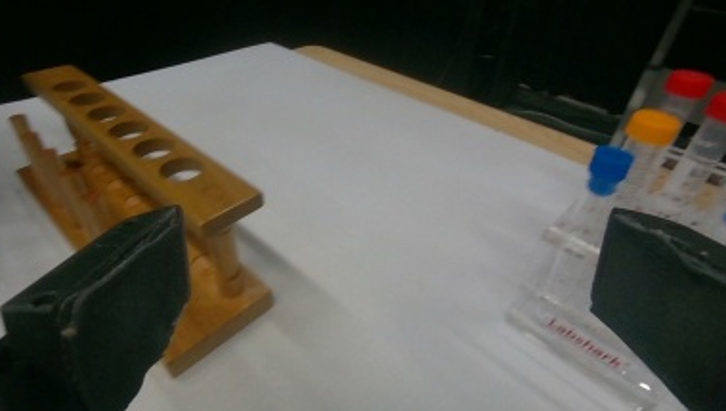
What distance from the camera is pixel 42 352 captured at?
0.052 metres

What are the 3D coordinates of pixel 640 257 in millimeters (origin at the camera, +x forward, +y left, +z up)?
(76, -50, -9)

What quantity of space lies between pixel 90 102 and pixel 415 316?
0.264m

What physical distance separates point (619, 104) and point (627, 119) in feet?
1.861

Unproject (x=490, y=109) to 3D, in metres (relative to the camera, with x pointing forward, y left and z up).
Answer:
(0.554, -0.168, 0.127)

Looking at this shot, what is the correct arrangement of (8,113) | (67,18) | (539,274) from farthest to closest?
(67,18)
(8,113)
(539,274)

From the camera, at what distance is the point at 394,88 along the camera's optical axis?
0.588 metres

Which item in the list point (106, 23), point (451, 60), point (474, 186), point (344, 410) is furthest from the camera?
point (451, 60)

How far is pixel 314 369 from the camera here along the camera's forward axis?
0.223m

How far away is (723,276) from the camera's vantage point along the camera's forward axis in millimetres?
64

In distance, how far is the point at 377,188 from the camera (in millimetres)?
360

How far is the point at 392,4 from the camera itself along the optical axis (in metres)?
1.543

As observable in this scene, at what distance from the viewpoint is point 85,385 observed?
0.180ft

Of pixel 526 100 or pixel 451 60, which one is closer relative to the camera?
pixel 451 60

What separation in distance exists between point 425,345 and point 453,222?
0.116m

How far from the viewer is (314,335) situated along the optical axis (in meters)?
0.240

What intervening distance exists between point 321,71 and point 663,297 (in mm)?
550

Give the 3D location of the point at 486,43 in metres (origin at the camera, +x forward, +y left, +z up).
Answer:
(1.675, -0.495, 0.655)

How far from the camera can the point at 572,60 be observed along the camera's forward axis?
203.7 centimetres

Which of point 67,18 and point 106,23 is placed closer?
point 67,18

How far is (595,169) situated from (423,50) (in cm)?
151.5

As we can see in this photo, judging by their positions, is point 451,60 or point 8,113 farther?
point 451,60

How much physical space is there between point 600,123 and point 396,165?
6.326 ft
